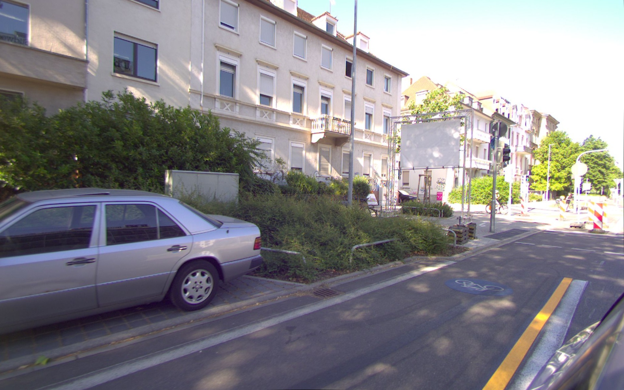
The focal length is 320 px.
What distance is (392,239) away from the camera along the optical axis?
7462 millimetres

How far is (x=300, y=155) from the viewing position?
830 inches

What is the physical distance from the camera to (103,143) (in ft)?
32.0

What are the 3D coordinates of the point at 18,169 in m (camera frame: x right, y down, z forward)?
(-7.61, -0.55, 8.47)

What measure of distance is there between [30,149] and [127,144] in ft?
7.64

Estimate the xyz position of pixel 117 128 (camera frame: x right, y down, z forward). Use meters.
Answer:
(-5.90, -1.88, 9.98)

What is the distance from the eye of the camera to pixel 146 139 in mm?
12437

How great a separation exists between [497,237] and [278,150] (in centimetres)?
1285

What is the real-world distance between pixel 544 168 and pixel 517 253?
2357 inches

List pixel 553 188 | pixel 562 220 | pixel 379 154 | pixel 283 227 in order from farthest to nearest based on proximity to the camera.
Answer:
pixel 553 188, pixel 379 154, pixel 562 220, pixel 283 227

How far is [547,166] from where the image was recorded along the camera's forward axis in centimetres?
5608

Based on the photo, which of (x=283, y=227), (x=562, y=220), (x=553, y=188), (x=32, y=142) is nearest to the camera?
(x=283, y=227)

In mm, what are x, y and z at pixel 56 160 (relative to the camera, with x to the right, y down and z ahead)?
(-6850, -816, 8804)

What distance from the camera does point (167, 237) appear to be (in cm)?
383

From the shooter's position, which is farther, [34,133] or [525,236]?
[525,236]

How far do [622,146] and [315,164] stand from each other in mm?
25760

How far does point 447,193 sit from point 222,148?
32029 mm

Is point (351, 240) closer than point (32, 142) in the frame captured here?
Yes

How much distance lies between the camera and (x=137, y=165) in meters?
10.2

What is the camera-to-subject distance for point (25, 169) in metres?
8.56

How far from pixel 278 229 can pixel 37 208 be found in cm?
499

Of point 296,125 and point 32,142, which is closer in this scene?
point 32,142

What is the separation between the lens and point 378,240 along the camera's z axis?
720cm
